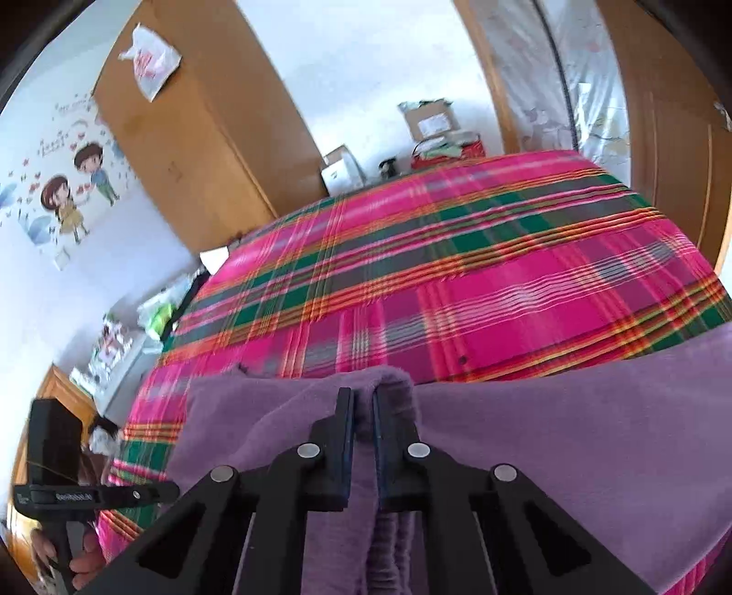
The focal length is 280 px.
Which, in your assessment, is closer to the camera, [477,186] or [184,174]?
[477,186]

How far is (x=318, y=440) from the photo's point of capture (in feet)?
0.28

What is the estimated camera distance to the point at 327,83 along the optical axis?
39.99 inches

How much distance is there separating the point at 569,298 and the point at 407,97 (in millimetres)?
1295

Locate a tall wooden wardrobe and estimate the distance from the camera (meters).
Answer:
(201,151), 0.892 meters

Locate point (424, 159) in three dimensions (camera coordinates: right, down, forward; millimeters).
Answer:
(251, -658, 991)

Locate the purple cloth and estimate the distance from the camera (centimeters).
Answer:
[572,440], 10.1 centimeters

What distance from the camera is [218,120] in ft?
2.56

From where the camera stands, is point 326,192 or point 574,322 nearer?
point 574,322

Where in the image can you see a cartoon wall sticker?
[73,192]

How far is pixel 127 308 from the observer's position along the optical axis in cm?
114.7

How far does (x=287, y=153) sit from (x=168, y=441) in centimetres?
130.0

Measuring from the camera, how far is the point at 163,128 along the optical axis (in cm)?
80.4

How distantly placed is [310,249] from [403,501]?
1.253 ft

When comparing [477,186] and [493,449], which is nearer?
[493,449]

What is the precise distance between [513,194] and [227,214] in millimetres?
1234

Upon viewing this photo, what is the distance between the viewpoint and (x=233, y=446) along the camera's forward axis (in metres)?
0.17

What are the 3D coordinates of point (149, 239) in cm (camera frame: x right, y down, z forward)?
(-125.0, -47.7, 124.5)

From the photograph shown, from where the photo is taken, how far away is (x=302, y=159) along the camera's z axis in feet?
4.03

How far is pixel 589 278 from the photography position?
0.18 metres
